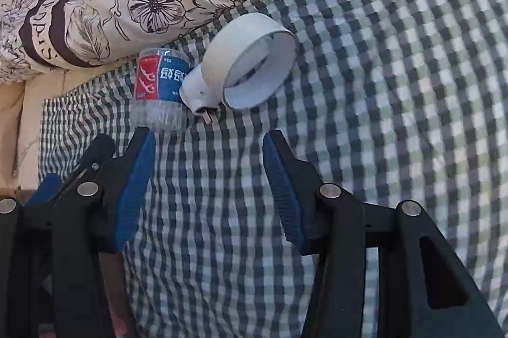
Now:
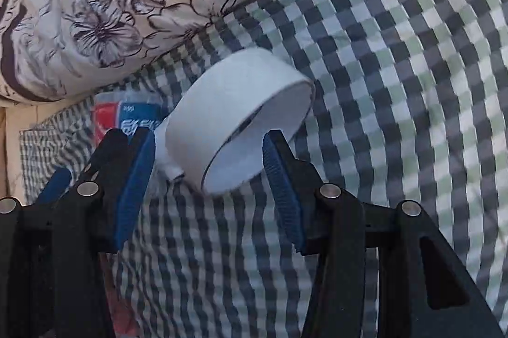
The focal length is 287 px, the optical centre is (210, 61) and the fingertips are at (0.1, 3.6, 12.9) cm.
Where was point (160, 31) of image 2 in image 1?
[198, 7]
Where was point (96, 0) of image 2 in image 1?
out of view
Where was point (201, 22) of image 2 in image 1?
[227, 4]
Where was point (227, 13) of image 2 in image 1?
out of view
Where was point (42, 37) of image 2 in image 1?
[97, 8]
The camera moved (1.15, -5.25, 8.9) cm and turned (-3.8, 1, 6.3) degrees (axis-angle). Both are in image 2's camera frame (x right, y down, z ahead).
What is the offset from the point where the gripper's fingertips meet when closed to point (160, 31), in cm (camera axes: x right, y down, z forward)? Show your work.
Same point in image 1: (198, 7)
Lens distortion: small
Without the rotation = (198, 7) rotated by (3.8, -1, -6.3) degrees = (186, -11)
Shift in y = -11 - 31 = -42 px
Pixels from centre = -11 - 61 = -72 px
Depth = (focal length * move down - pixels from centre * move ahead) / shift = (287 * (-5.25) - (-72) * 8.9) / (-42) = (-1506.75 - (-640.8)) / (-42) = -865.95 / (-42) = 20.6 cm
Right of the camera = (x - centre x) * depth / focal length = (160 - 210) * 20.6 / 287 = -3.6 cm
Down from the camera = (y - centre y) * depth / focal length = (31 - 61) * 20.6 / 287 = -2.2 cm
Offset = (right, down, depth) - fingertips = (-3.6, -2.2, 20.6) - (0.1, 3.6, 12.9) = (-3.7, -5.8, 7.7) cm
Between the fingers? no
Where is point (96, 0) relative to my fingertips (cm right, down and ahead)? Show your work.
Same point in image 1: out of view, so can't triangulate
Estimated depth ≈ 20.8 cm
Right of the camera ≈ -8.9 cm
Down from the camera ≈ -4.8 cm
Offset = (right, down, depth) - fingertips = (-8.9, -4.8, 20.8) - (0.1, 3.6, 12.9) = (-9.0, -8.4, 7.9) cm
Between the fingers? no
